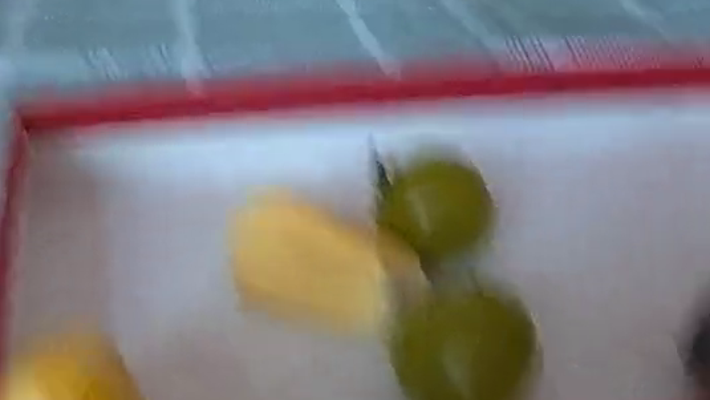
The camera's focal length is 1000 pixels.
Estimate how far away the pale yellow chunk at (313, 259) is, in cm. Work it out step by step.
Actual span ≈ 3.4 cm
Opposite edges: (286, 322), (334, 212)
Span in the image = √((334 - 286)² + (322 - 212)²) = 120 px
Depth = focal length · actual span / span in the image = 1000 · 3.4 / 120 = 28.3 cm
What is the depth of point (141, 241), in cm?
30.6
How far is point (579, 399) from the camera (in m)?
0.246
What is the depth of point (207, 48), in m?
0.476
